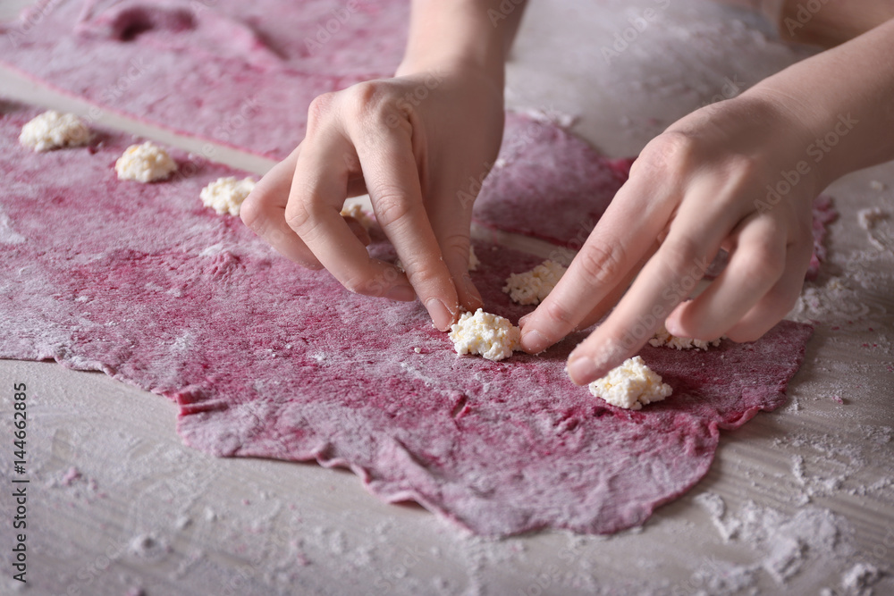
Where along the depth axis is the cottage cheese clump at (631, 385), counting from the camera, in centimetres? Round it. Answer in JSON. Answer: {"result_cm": 41}
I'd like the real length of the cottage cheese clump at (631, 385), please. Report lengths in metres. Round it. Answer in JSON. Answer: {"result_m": 0.03}
